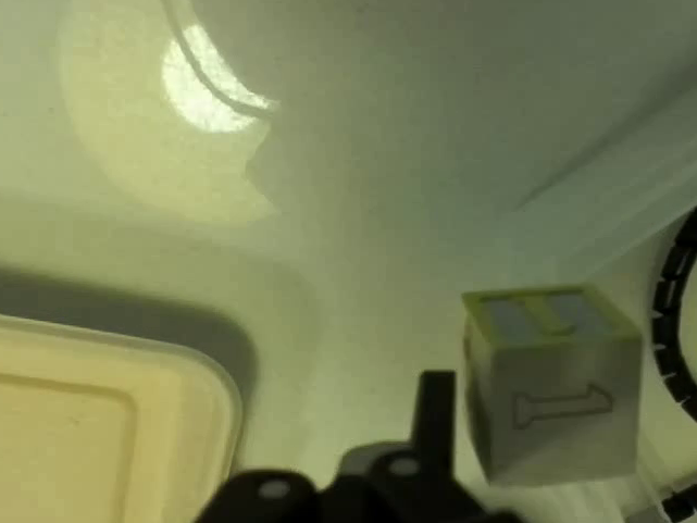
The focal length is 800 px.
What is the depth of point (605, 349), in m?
0.15
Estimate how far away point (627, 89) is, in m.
0.27
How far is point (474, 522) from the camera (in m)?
0.10
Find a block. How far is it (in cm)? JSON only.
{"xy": [555, 351], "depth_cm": 14.4}
